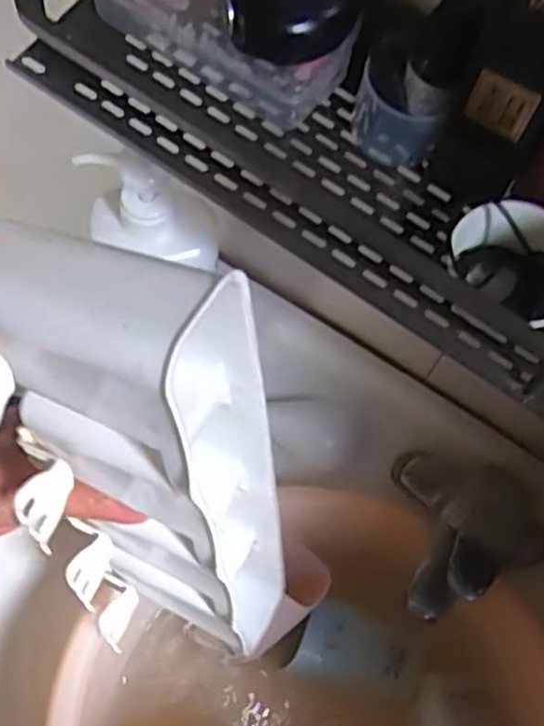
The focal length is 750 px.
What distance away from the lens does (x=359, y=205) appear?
1.225 ft

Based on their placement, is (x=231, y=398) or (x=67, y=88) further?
(x=67, y=88)

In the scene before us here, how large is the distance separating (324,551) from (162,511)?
26.5 centimetres

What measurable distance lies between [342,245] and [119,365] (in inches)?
5.98

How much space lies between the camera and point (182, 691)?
549 millimetres

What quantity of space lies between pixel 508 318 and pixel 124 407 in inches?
6.52

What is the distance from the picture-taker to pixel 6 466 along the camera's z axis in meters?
0.36

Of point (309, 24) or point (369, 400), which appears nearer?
point (309, 24)

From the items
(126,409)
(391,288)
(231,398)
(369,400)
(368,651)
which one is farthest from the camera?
(369,400)

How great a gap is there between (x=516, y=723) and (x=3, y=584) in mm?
400

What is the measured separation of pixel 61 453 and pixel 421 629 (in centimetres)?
35.5

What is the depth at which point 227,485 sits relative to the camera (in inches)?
14.58

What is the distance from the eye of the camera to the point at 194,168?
1.222ft

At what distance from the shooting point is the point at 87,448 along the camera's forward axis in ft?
1.05

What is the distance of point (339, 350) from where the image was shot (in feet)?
2.10

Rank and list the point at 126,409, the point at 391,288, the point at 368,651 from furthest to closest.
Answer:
the point at 368,651
the point at 391,288
the point at 126,409

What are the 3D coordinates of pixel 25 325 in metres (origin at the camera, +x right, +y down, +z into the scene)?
(-0.088, -0.013, 0.263)

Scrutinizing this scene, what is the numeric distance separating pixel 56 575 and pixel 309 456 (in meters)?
0.22

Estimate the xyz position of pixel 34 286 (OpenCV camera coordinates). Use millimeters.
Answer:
(-85, -27, 266)

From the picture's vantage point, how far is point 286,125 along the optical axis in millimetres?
383

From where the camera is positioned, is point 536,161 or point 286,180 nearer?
point 536,161

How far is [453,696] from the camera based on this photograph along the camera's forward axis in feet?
1.80

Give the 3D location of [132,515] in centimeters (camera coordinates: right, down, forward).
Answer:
(-7.0, 7.7, 36.7)
